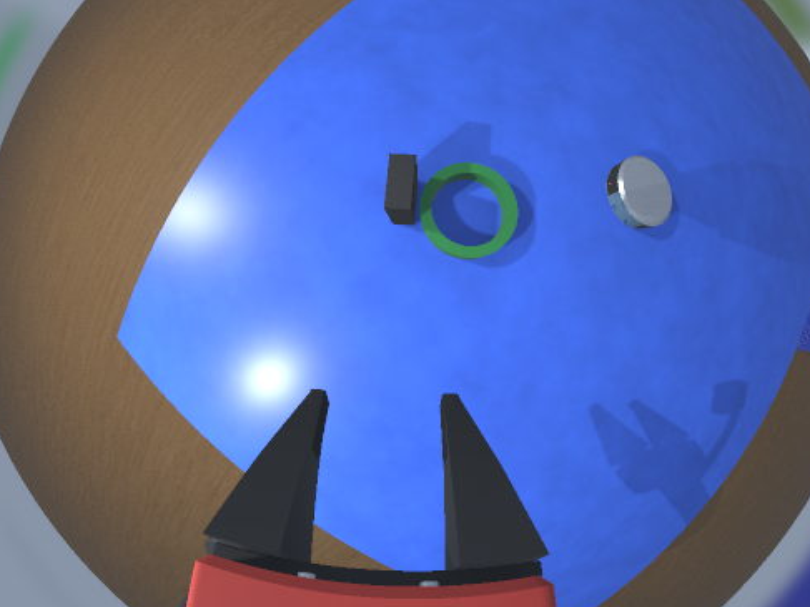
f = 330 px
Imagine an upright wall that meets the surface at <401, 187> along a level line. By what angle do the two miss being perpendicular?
0 deg
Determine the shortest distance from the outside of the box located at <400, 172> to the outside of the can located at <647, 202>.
8.7 in
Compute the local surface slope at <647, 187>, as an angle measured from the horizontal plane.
0 deg
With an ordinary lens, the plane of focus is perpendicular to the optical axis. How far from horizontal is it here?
5 deg
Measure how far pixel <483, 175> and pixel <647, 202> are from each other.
7.7 in
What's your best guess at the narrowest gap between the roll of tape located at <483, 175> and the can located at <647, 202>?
4.9 in
